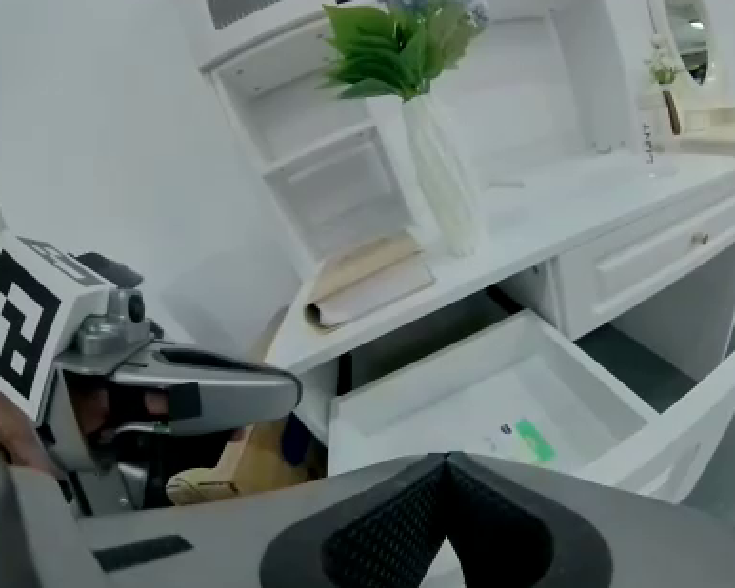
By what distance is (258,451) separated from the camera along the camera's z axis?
41.0cm

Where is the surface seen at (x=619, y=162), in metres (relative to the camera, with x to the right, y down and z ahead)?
(0.598, -0.348, 0.502)

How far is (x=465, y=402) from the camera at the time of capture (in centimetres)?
40.2

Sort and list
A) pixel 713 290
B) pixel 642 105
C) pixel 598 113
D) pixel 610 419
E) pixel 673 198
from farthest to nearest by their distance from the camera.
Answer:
pixel 598 113 > pixel 713 290 > pixel 642 105 > pixel 673 198 > pixel 610 419

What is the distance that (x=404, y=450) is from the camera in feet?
1.254

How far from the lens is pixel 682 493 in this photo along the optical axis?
12.7cm

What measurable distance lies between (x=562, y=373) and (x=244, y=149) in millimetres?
731

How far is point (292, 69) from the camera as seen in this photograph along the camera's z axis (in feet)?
2.114

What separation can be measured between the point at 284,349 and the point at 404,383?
178 millimetres

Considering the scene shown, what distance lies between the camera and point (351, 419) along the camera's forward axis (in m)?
0.432

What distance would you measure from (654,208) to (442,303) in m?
0.345

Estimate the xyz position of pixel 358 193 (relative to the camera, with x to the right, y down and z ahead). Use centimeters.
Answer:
(-3.2, -29.3, 83.8)

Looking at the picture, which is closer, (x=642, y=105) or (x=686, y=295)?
(x=642, y=105)

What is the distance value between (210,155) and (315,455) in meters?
0.809

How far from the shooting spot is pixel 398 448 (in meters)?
0.389

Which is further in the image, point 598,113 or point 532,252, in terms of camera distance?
point 598,113

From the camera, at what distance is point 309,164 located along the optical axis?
0.811m

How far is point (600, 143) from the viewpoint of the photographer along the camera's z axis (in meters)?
0.681

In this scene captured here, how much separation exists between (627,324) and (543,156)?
0.763 metres

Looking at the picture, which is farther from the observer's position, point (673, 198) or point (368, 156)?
point (368, 156)

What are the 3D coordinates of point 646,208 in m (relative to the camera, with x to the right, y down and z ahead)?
(0.375, -0.130, 0.271)

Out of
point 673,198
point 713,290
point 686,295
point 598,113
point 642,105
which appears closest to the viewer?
point 673,198

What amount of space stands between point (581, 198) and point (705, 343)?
2.449 ft
